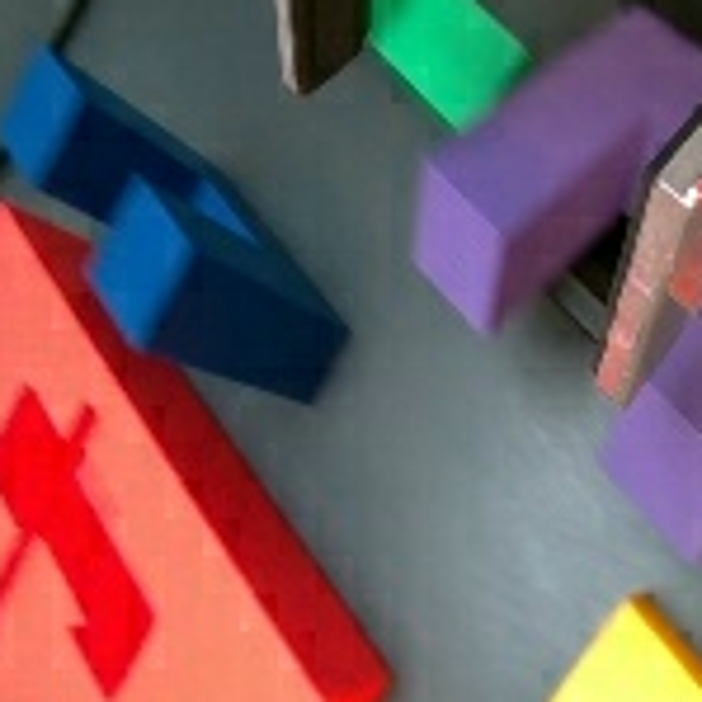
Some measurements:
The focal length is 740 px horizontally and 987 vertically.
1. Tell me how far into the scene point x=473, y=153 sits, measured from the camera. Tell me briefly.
Looks like 19.8 centimeters.
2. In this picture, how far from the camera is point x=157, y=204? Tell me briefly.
Somewhere near 23.3 centimeters.
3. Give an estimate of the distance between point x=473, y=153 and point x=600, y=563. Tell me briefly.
approx 12.0 centimeters
